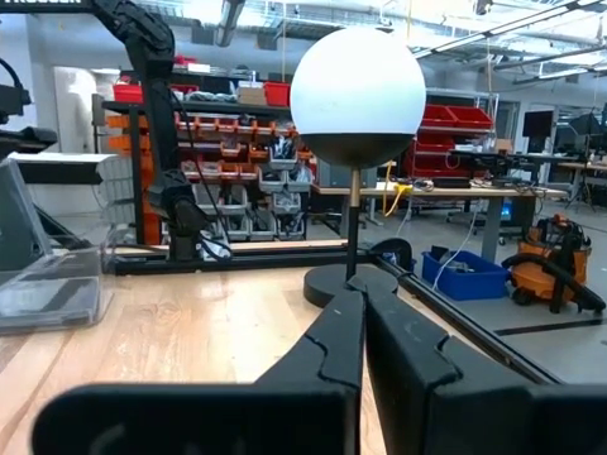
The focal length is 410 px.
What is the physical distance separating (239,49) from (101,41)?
1562 mm

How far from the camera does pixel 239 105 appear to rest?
88.02 inches

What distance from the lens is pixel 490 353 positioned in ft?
1.583

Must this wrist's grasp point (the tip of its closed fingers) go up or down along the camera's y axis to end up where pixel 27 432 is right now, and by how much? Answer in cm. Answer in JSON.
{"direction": "down", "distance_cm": 15.3}

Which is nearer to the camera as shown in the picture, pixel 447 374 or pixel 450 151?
pixel 447 374

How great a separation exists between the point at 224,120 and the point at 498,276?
195.0 cm

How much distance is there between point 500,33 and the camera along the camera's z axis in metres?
4.736

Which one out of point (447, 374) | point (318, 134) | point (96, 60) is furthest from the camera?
point (96, 60)

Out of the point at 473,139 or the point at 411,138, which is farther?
the point at 473,139

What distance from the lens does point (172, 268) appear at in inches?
28.78

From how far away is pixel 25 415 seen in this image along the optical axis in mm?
373

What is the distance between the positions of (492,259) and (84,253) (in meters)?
3.031

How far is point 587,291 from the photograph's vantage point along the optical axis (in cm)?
238.0

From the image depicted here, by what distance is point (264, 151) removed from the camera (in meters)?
2.324

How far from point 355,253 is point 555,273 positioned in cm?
223.0

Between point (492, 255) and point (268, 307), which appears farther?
point (492, 255)

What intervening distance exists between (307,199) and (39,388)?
2.063 metres

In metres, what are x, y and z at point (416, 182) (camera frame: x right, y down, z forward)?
(0.727, -0.288, 2.611)

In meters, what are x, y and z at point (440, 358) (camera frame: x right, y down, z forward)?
(0.022, 0.021, 0.065)

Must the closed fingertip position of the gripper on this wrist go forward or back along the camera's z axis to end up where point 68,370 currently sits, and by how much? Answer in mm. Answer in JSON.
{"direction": "forward", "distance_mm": 333}

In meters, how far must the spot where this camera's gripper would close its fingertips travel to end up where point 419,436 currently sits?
0.047

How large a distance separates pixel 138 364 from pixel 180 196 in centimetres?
32.4

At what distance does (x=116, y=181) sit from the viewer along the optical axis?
2576 millimetres

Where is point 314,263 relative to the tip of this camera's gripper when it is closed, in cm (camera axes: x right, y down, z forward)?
(0.5, 4.9, 67.6)

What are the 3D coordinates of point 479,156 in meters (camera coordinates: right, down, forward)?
(1.425, -0.578, 3.255)

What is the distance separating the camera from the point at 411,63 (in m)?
0.556

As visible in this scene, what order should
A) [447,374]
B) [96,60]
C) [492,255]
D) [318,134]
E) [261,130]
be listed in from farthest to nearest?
[96,60]
[492,255]
[261,130]
[318,134]
[447,374]
